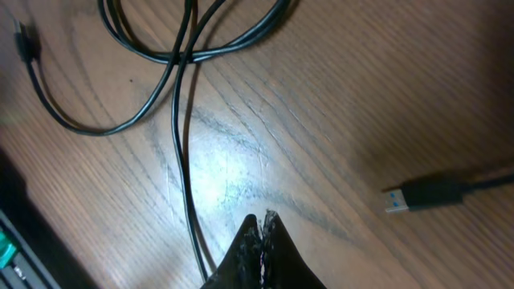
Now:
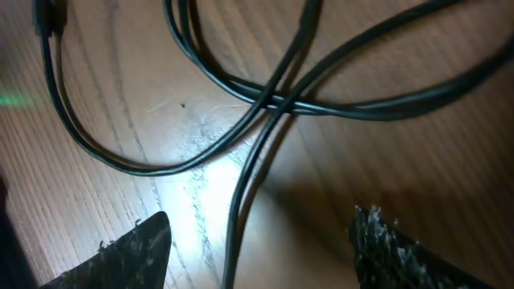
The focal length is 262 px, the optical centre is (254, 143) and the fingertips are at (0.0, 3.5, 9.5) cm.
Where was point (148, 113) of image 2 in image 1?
[110, 94]
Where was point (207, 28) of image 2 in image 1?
[134, 26]
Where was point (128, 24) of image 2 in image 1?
[83, 38]
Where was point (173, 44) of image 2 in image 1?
[114, 42]
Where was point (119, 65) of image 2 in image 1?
[84, 67]
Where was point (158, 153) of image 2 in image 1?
[122, 118]
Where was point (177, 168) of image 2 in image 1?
[133, 119]
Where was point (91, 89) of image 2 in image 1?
[69, 89]
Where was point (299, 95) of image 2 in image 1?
[194, 47]
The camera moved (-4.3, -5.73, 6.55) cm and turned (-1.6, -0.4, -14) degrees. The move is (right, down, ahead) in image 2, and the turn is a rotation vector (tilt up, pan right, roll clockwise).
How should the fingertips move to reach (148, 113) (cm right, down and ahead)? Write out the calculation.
In image 1: (110, 94)
Lens distortion: small
With the camera's turn undone = (110, 94) rotated by (1.6, 0.4, 14) degrees = (128, 53)
Parallax in y = 53 - 113 = -60 px
Pixels from centre = 53 - 143 = -90 px
Depth = (focal length × move down - pixels from centre × move ahead) / parallax = (262 × (-5.73) - (-90) × 6.55) / (-60) = (-1501.26 - (-589.5)) / (-60) = -911.76 / (-60) = 15.2 cm
Right of the camera = (x - centre x) × depth / focal length = (148 - 254) × 15.2 / 262 = -6.1 cm
Down from the camera = (y - centre y) × depth / focal length = (113 - 143) × 15.2 / 262 = -1.7 cm
From the fingertips = (right, down, depth) - fingertips = (-6.1, -1.7, 15.2) - (0.0, 3.5, 9.5) = (-6.1, -5.2, 5.7) cm
Between the fingers? no
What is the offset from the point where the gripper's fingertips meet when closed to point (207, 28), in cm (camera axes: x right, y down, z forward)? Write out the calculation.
In image 1: (134, 26)
Lens distortion: small
With the camera's turn undone = (134, 26) rotated by (1.6, 0.4, 14) degrees = (168, -8)
Parallax in x = 168 - 207 = -39 px
Pixels from centre = 168 - 254 = -86 px
Depth = (focal length × move right - pixels from centre × move ahead) / parallax = (262 × (-4.3) - (-86) × 6.55) / (-39) = (-1126.6 - (-563.3)) / (-39) = -563.3 / (-39) = 14.4 cm
Right of the camera = (x - centre x) × depth / focal length = (207 - 254) × 14.4 / 262 = -2.6 cm
Down from the camera = (y - centre y) × depth / focal length = (28 - 143) × 14.4 / 262 = -6.3 cm
From the fingertips = (right, down, depth) - fingertips = (-2.6, -6.3, 14.4) - (0.0, 3.5, 9.5) = (-2.6, -9.8, 4.9) cm
Between the fingers? no
